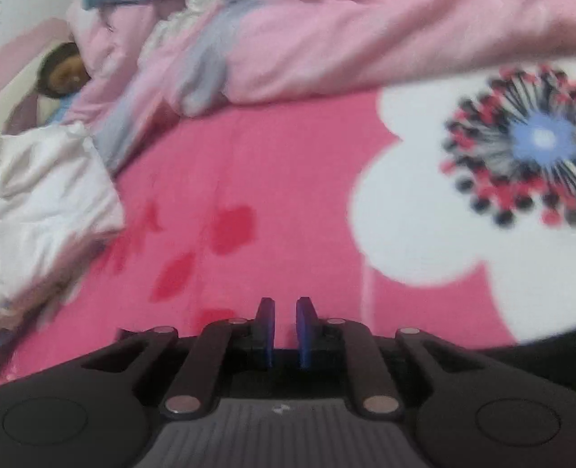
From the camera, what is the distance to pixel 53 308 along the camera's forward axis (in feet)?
1.44

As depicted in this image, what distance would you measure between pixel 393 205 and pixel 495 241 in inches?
2.72

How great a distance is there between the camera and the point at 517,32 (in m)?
0.17

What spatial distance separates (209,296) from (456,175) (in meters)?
0.20

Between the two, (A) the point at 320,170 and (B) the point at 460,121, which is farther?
(A) the point at 320,170

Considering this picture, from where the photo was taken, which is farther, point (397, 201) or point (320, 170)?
point (320, 170)

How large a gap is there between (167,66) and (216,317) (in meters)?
0.44

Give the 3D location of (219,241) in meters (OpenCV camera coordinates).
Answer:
(-0.057, 0.006, 0.280)

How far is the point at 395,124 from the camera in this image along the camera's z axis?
0.23 metres

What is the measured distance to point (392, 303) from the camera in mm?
169

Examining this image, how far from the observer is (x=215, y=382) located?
2.50 inches

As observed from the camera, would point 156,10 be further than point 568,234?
Yes

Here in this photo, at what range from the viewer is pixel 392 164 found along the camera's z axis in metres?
0.22

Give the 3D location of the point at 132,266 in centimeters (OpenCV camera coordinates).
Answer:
(-17.4, 3.7, 35.0)

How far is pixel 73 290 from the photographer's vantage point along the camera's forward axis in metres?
0.42

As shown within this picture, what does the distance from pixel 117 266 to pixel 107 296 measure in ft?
0.14

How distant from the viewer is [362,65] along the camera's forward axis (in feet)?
0.84
